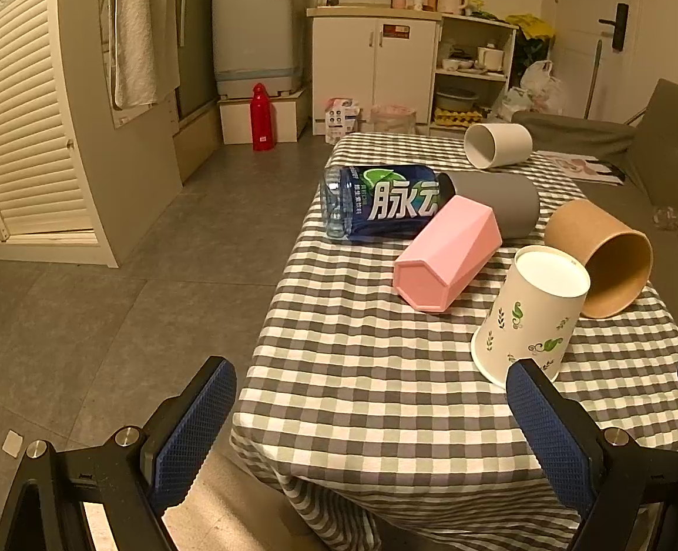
Operator: Measure how far the pink hexagonal cup at (446, 251) and the blue labelled plastic bottle at (378, 207) are from each other. (in centimetres) Round it. Just the number.
Robot: 9
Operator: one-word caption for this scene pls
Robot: Tabletop
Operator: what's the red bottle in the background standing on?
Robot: It's standing on the grey floor.
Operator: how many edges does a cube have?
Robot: 12 edges
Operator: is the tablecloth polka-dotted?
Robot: No, it's checked
Operator: Camera-to-blue labelled plastic bottle at (378, 207) range, in centimetres? Round it. Just the number.
Robot: 33
Operator: 20 centimetres — is the grey cup at (496, 201) closer than that to the camera? Write 1 for yes and 0 for no.
Robot: 0
